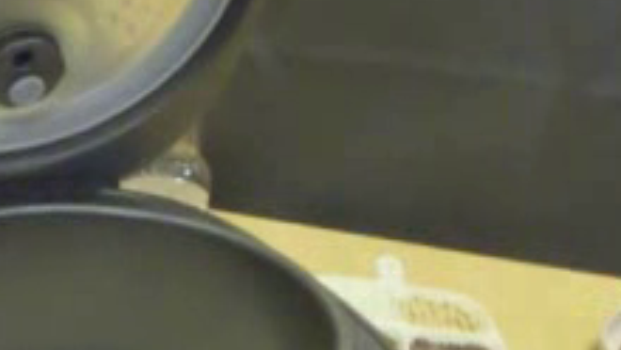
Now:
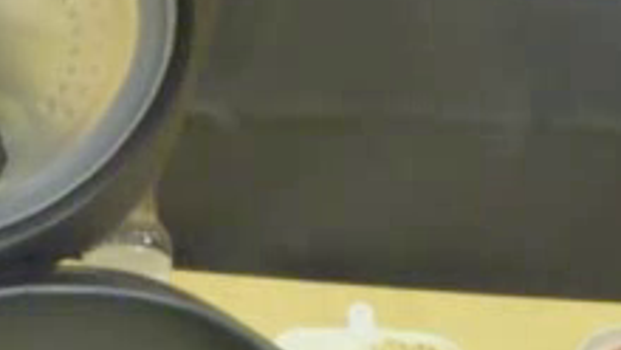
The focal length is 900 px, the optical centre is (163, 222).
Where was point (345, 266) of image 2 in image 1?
[376, 219]
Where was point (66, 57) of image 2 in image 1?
out of view
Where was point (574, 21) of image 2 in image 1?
out of view
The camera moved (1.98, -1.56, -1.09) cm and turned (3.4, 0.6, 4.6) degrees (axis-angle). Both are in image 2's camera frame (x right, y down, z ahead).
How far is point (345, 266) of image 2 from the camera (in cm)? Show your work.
In image 1: (376, 219)
Lens distortion: too large to triangulate
Depth ~ 95.2 cm
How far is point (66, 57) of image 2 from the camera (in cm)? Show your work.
In image 1: out of view, so can't triangulate
Depth ~ 43.1 cm
